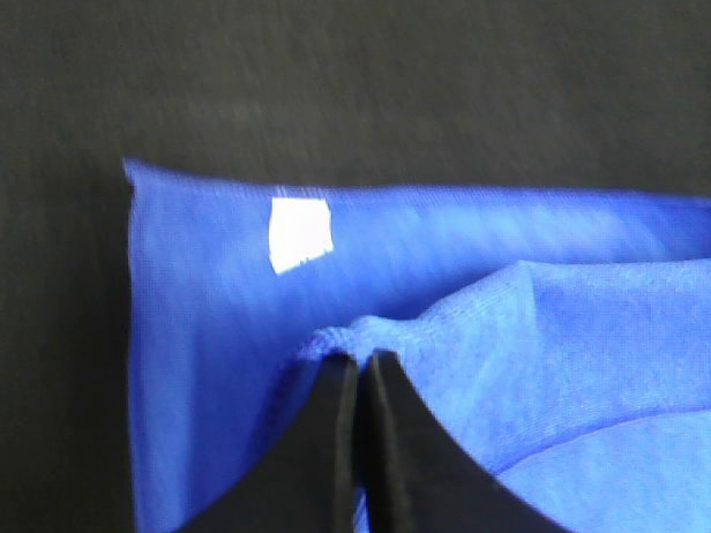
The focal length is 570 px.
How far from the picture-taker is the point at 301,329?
22.6 cm

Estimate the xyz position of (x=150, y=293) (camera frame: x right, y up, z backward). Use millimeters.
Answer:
(-73, -10, -206)

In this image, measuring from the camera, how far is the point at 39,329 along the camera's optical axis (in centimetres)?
19.0

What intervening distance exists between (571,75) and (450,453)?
32.9 centimetres

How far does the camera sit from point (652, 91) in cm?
38.4

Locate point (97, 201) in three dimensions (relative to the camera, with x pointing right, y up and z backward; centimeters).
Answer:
(-9.4, 2.4, -20.9)

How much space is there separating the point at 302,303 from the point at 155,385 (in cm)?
6.2

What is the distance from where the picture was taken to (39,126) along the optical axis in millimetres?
208

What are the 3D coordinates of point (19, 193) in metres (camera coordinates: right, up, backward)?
(-0.117, 0.026, -0.199)

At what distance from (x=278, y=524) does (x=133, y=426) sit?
0.148 m

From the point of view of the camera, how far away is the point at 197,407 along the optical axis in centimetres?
20.2

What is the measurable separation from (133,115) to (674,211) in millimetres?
310

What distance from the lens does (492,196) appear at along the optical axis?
0.948 feet

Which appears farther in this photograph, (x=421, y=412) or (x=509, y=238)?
(x=509, y=238)

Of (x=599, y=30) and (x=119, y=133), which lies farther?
(x=599, y=30)

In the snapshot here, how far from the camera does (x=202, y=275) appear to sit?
0.704ft

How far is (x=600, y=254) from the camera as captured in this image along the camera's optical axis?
0.307 meters

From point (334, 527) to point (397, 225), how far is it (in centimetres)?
20.3

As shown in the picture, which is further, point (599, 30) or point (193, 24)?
point (599, 30)

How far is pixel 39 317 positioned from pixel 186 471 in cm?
7.0

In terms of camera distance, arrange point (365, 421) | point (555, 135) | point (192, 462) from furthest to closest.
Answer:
point (555, 135) → point (192, 462) → point (365, 421)

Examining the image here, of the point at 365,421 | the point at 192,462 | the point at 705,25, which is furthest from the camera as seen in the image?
the point at 705,25

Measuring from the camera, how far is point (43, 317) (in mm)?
192
